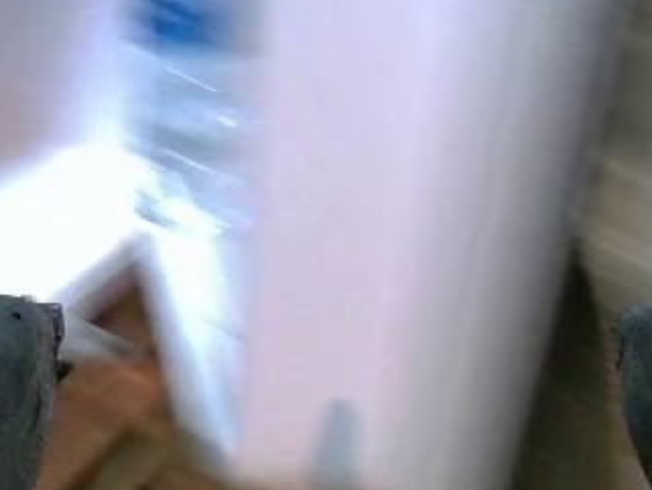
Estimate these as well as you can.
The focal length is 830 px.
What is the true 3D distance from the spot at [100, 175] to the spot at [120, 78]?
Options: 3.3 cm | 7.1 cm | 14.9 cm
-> 7.1 cm
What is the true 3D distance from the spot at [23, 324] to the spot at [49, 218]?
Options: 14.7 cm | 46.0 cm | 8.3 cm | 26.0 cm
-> 46.0 cm
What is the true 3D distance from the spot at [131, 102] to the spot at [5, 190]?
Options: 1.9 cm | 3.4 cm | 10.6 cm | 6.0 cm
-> 10.6 cm
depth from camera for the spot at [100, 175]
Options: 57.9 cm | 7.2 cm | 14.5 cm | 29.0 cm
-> 57.9 cm
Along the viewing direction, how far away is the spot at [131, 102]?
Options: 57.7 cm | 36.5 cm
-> 57.7 cm
